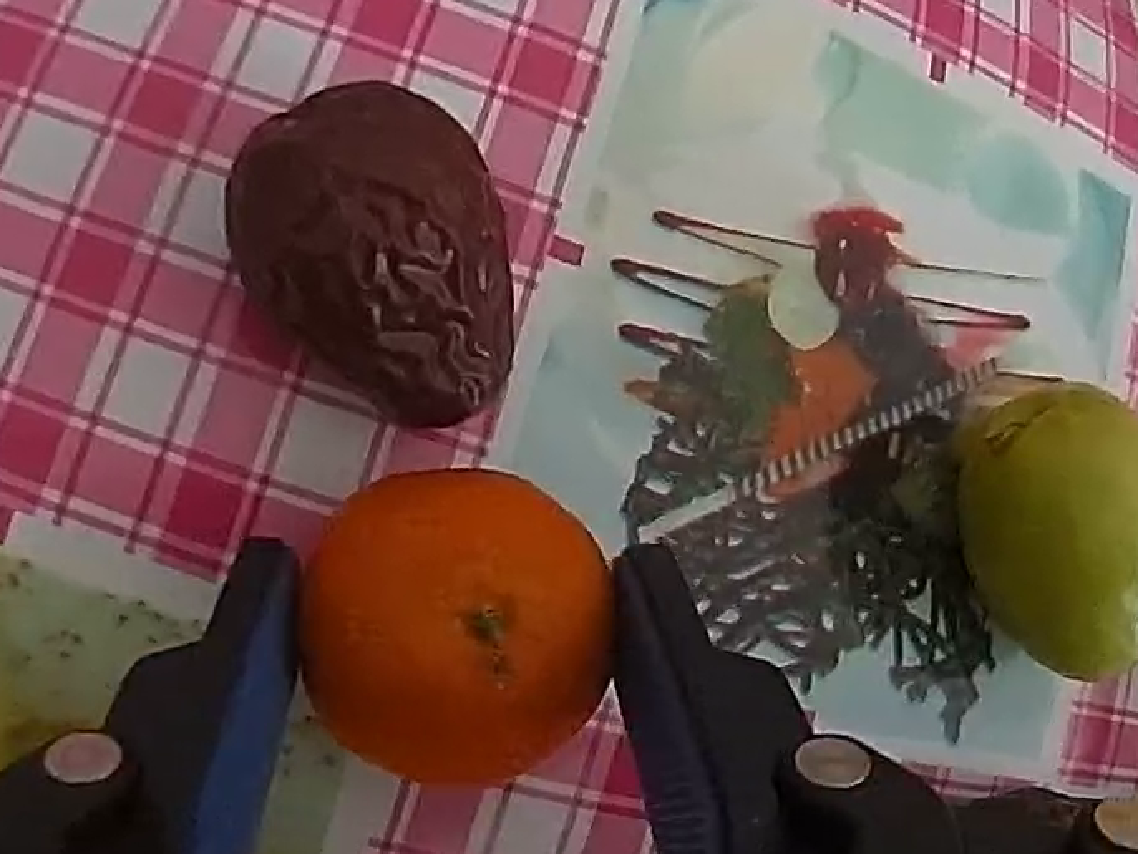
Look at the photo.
Suppose a caption reads 'the green fruit at <1075, 529> appears on the right side of the orange mandarin at <457, 629>'. Is the caption in error?
no

Is it untrue that the dark wrinkled avocado is not left of the green fruit at <1075, 529>?
yes

After a vertical flip (top swapped with bottom), which half of the image would the dark wrinkled avocado be in, left or right?
left

Which of the dark wrinkled avocado or the green fruit at <1075, 529> sits with a smaller gap to the image's lower border?
the green fruit

